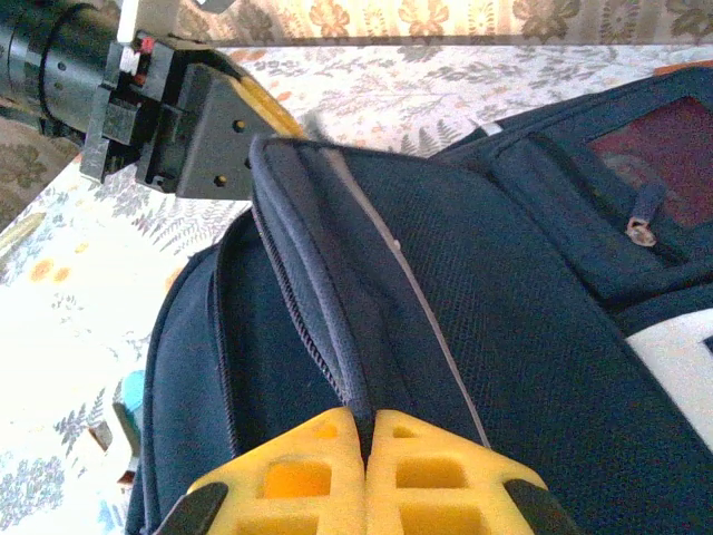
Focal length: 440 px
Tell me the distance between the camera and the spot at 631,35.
43.6cm.
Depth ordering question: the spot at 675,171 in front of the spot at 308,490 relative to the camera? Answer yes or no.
No.
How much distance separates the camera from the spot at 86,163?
18.5cm.
